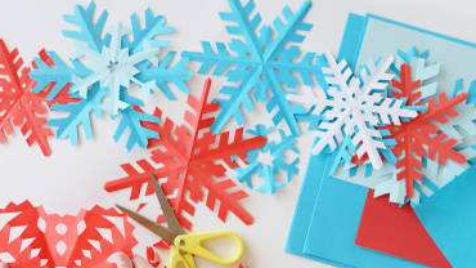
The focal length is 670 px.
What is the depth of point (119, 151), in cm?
73.5
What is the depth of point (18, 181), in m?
0.738
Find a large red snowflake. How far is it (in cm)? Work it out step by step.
Position in the image: (192, 162)
Edge pixels: (106, 183), (265, 142)
Size in pixels = √((265 − 106)² + (183 − 142)²) = 164 px
Actual size ≈ 17.8 cm
Depth = focal length × actual size ÷ size in pixels = 670 × 17.8 ÷ 164 = 72.7 cm
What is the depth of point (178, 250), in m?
0.715
